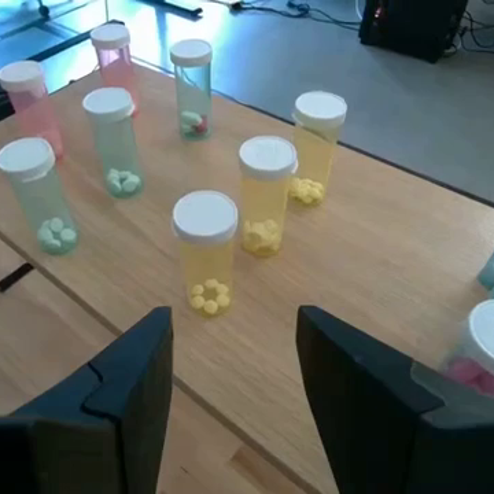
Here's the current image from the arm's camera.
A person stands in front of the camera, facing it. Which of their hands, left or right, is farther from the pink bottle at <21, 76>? Left
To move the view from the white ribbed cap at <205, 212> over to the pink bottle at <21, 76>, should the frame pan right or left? Left
